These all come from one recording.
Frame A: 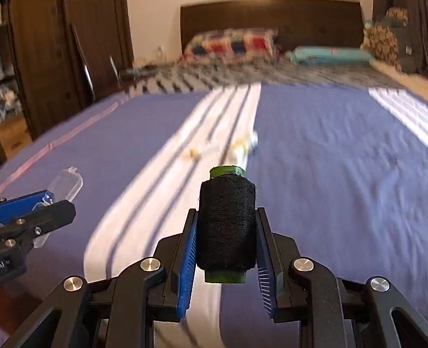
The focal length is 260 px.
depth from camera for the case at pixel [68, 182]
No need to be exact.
0.2 m
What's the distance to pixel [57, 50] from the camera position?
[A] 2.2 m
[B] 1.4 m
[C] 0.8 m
[B] 1.4 m
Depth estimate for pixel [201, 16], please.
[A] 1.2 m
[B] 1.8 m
[B] 1.8 m
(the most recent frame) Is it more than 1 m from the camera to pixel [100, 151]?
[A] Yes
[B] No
[B] No
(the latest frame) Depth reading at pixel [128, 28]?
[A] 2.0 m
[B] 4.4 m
[A] 2.0 m
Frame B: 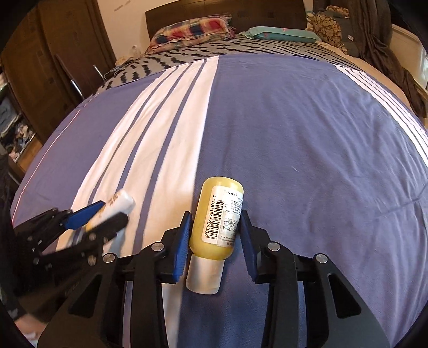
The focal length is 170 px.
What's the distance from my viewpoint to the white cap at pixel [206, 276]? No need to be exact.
0.1 m
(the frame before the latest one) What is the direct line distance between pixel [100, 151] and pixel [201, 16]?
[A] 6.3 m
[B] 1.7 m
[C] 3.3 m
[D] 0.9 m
[B] 1.7 m
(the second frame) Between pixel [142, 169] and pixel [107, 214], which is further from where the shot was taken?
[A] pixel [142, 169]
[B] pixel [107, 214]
[A] pixel [142, 169]
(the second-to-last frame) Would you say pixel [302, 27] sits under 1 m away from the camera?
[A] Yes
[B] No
[B] No
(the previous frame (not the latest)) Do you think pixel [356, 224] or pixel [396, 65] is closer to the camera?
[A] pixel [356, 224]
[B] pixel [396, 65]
[A] pixel [356, 224]
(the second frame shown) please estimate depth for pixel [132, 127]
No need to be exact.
0.3 m
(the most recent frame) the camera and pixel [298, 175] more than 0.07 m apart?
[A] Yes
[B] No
[A] Yes
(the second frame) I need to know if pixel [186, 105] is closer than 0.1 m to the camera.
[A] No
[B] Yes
[A] No
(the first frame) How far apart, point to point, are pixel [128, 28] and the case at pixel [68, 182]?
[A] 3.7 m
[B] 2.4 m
[B] 2.4 m
